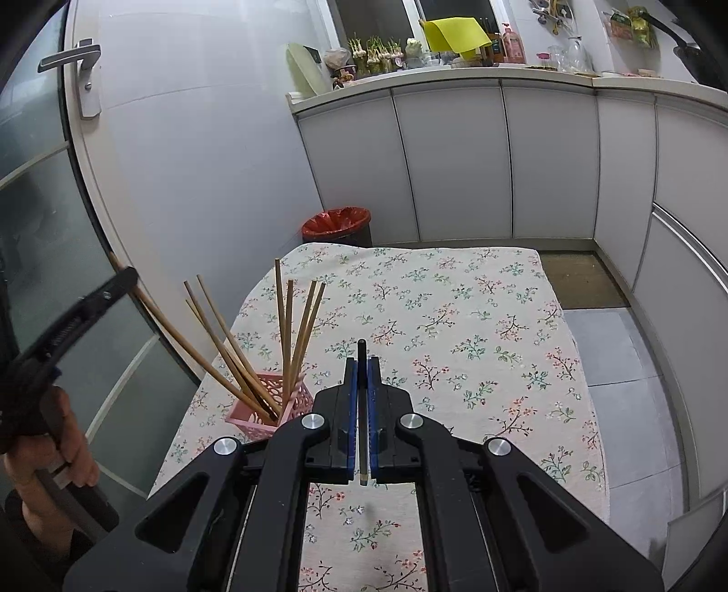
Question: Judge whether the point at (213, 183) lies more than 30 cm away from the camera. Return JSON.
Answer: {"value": true}

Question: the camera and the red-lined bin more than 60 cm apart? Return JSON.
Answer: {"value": true}

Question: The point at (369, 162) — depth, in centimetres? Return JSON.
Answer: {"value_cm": 100.4}

